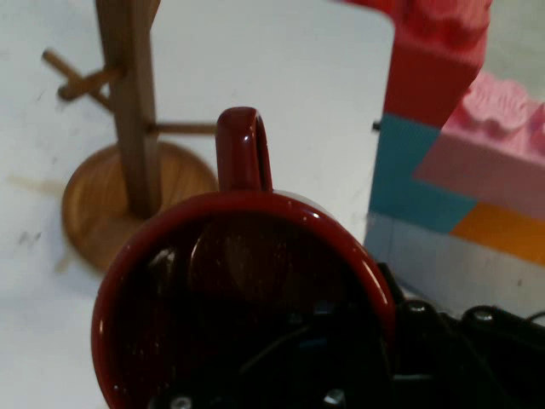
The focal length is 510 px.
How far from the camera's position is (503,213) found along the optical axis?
112.6 cm

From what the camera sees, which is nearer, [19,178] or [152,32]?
[19,178]

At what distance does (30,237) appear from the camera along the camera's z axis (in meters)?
0.48

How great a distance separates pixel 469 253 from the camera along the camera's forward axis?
1.27m

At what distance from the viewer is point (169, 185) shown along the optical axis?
0.50m

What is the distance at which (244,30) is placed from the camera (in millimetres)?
664

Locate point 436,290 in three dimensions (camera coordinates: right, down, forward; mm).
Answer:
(384, 205, 1218)

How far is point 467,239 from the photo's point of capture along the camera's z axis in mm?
1265

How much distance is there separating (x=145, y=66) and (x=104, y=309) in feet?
0.67

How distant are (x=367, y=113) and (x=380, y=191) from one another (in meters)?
0.58

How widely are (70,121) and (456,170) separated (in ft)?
2.48

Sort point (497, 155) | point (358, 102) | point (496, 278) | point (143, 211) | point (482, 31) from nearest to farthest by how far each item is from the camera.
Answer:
point (143, 211)
point (358, 102)
point (482, 31)
point (497, 155)
point (496, 278)

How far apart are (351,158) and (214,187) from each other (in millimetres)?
162

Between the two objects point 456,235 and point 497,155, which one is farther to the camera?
point 456,235

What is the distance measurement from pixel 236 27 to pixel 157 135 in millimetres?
328

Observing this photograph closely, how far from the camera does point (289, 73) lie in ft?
2.08

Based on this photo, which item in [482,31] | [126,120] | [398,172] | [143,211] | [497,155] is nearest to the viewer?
[126,120]

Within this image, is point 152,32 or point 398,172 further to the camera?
point 398,172

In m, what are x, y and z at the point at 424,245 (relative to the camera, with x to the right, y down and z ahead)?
(0.371, 0.103, 1.266)

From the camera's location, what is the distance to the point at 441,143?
0.98 m

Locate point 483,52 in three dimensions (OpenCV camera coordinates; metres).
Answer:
(0.332, -0.240, 0.821)

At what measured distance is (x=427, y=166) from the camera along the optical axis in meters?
1.05

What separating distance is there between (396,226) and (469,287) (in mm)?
221
